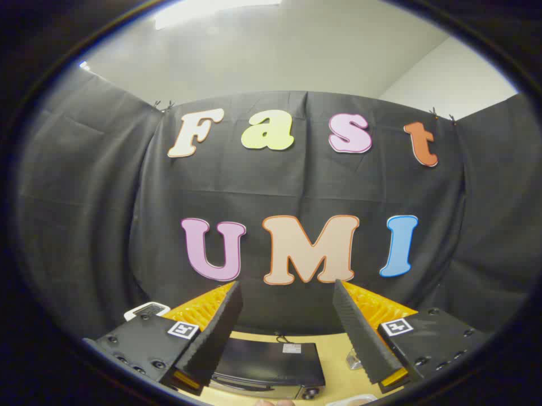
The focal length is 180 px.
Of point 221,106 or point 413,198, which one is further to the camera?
point 221,106

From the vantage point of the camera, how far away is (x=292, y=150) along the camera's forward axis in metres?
0.714

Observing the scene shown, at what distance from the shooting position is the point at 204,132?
2.637 feet

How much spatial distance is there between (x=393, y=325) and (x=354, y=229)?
0.646 m

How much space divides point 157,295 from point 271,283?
66.7 cm

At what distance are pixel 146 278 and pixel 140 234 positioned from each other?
0.908ft

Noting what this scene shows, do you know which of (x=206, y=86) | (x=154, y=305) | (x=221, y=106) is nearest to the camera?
(x=154, y=305)

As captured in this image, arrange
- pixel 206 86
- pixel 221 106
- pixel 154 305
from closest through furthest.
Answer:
1. pixel 154 305
2. pixel 221 106
3. pixel 206 86

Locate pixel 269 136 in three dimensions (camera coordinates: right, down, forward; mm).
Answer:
(-14, -326, 742)

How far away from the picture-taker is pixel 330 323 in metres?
0.617

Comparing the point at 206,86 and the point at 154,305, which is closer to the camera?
the point at 154,305

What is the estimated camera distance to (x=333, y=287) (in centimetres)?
63.4

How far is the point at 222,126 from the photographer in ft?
2.581

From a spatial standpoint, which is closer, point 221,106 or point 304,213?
point 304,213

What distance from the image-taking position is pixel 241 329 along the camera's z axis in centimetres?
66.4

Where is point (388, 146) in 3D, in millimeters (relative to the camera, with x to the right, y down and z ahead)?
(503, -294, 653)

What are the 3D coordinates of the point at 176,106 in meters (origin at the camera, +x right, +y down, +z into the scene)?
(-0.594, -0.679, 0.876)

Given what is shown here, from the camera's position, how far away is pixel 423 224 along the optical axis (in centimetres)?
60.0

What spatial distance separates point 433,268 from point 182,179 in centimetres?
128.9

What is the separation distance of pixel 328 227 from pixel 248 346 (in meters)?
0.584

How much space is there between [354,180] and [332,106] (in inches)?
16.70

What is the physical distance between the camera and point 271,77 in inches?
56.34

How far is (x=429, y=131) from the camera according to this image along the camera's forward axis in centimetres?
62.2
